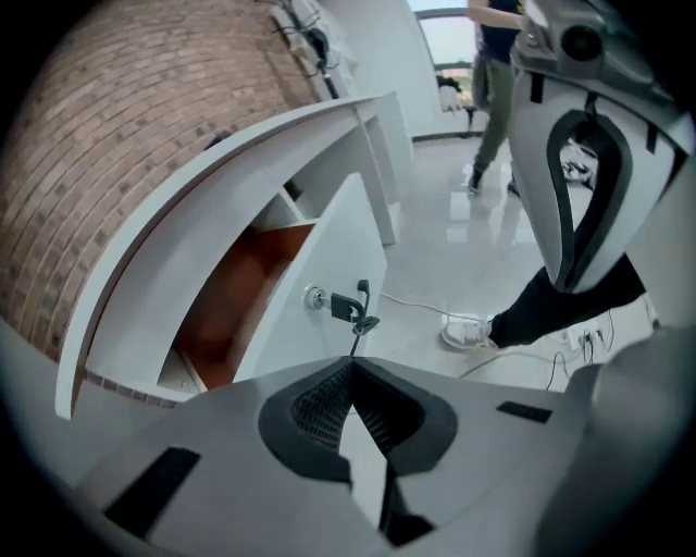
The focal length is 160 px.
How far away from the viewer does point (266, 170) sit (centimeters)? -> 20.4
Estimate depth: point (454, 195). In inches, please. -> 42.2
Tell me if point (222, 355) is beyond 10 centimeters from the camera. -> yes
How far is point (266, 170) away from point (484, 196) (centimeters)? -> 150.6
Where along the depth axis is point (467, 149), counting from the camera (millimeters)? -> 1535
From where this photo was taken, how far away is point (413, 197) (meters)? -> 1.172
